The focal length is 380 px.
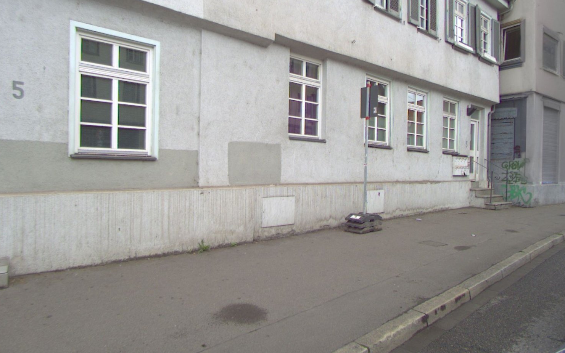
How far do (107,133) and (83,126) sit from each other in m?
0.33

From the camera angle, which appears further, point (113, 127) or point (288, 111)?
point (288, 111)

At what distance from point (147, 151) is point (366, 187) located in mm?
4608

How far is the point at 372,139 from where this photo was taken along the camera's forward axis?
9335 mm

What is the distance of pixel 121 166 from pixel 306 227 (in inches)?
148

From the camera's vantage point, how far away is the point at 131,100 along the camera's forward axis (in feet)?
17.3

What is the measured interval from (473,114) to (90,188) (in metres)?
12.4

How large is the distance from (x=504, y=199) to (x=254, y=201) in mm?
10369

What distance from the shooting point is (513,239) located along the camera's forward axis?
7450 millimetres

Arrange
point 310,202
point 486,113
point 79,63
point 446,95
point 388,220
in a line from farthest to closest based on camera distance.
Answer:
1. point 486,113
2. point 446,95
3. point 388,220
4. point 310,202
5. point 79,63

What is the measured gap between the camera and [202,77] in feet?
19.6

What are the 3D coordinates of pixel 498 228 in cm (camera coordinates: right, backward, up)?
(474, -872, -111)

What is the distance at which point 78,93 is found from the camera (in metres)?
4.82

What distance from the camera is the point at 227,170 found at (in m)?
6.33

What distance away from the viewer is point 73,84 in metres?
4.74

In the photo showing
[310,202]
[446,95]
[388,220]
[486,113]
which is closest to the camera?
[310,202]

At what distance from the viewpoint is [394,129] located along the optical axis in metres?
9.95

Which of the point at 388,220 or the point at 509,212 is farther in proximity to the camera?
the point at 509,212

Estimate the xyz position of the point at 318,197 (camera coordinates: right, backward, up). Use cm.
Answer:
(72, -776, -41)

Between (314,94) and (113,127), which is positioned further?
(314,94)

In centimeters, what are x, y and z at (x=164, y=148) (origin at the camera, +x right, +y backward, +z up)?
(-176, -554, 41)

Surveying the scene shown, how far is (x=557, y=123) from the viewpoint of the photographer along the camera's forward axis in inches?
583

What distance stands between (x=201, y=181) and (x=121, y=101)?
168 cm
